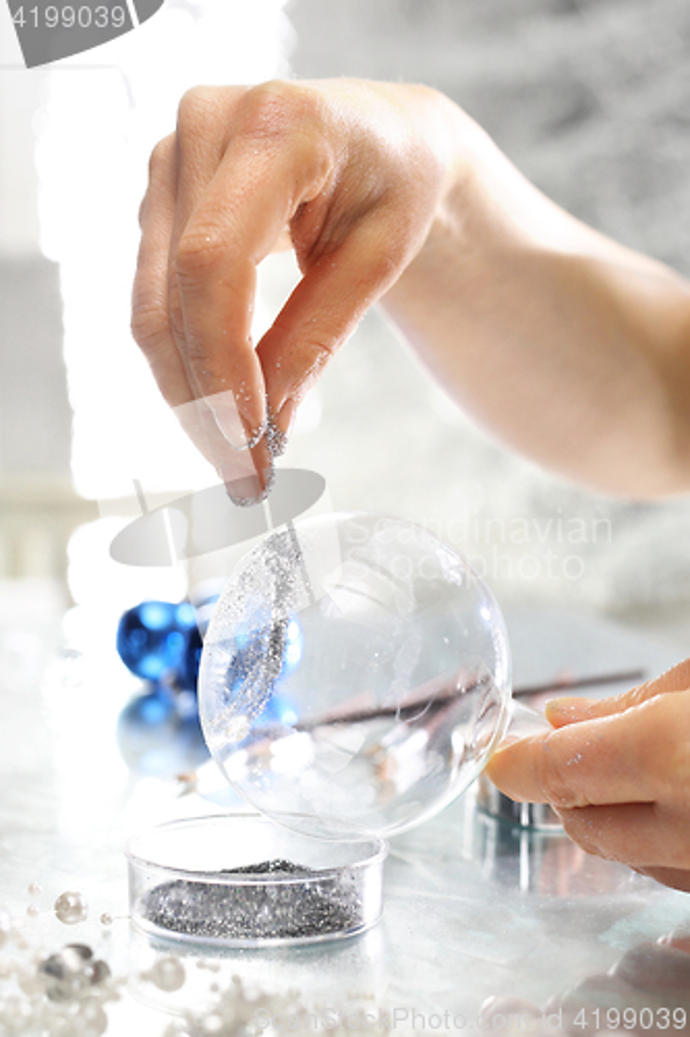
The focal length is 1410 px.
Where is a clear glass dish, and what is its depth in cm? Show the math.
Position in the image: (251, 884)
Opposite edges: (129, 878), (382, 890)
Size in the image = √((382 - 129)² + (890 - 878)²) = 253 px
True size ≈ 6.2 cm
Depth = focal length × true size / size in the image = 1410 × 6.2 / 253 = 34.6 cm
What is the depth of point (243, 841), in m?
0.38
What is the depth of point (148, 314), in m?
0.37
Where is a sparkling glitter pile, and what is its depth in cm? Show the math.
Position in the image: (257, 905)
Opposite edges: (144, 909), (359, 901)
Size in the image = √((359 - 144)² + (909 - 901)²) = 215 px
True size ≈ 5.2 cm
Depth = focal length × true size / size in the image = 1410 × 5.2 / 215 = 34.1 cm
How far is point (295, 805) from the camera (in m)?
0.35
